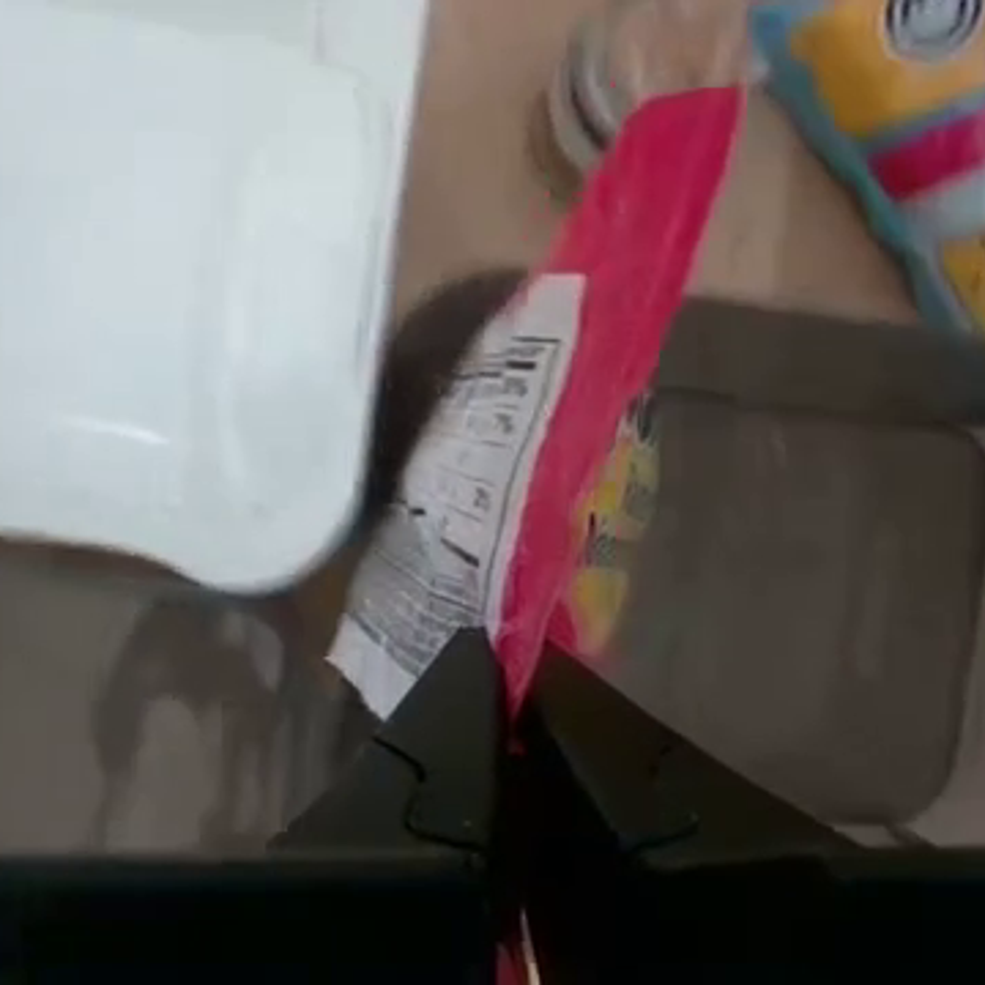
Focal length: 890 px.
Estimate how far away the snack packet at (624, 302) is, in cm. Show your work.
Real span: about 6.3 cm
Endpoints: (471, 625), (728, 86)
Span in the image = sqrt((728 - 471)^2 + (625 - 86)^2) = 597 px
Distance = focal length * real span / span in the image = 890 * 6.3 / 597 = 9.4 cm
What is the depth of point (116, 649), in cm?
23.8
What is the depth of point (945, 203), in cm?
21.6
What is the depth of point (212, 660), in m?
0.24
